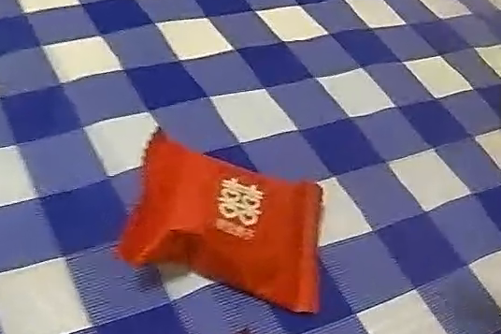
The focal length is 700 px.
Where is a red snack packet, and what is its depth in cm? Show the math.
Position in the image: (240, 227)
Edge pixels: (216, 280), (248, 171)
Apparent span = sqrt((248 - 216)**2 + (280 - 171)**2) = 114 px
Physical span ~ 3.5 cm
Depth = focal length * physical span / apparent span = 700 * 3.5 / 114 = 21.5 cm
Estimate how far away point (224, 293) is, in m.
0.22
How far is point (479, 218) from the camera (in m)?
0.26
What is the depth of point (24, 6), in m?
0.32
